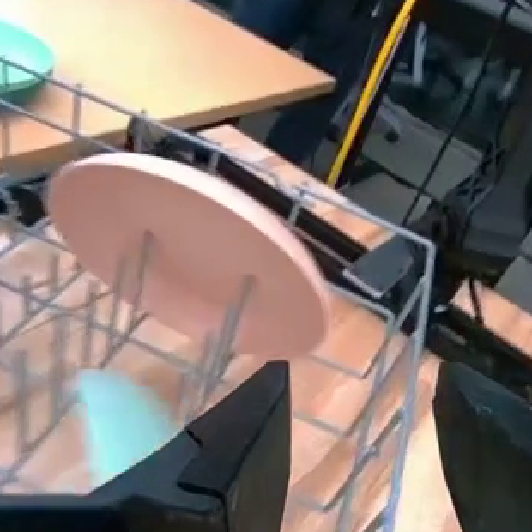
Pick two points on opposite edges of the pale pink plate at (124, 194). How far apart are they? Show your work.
Real size ~ 17.4 cm
Opposite edges: (65, 166), (322, 338)
Size in pixels = sqrt((322 - 65)**2 + (338 - 166)**2) = 309 px
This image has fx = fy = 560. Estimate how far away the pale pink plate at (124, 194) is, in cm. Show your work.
Depth = focal length * real size / size in pixels = 560 * 17.4 / 309 = 31.5 cm
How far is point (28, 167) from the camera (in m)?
0.624
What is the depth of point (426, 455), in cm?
49.4
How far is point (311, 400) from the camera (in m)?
0.500
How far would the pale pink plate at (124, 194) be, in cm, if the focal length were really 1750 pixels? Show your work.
Depth = focal length * real size / size in pixels = 1750 * 17.4 / 309 = 98.5 cm
